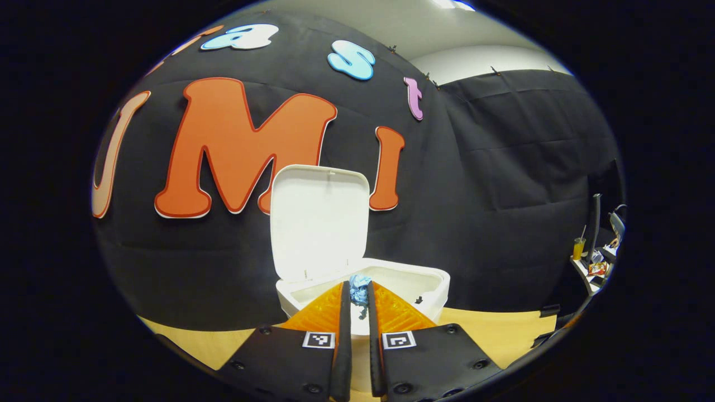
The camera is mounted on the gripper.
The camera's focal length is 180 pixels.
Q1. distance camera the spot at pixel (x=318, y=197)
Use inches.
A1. 11.1 inches

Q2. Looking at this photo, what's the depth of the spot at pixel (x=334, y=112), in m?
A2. 0.386 metres

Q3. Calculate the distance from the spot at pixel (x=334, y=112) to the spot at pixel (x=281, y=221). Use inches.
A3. 12.9 inches

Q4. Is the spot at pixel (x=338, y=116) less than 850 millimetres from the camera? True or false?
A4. True

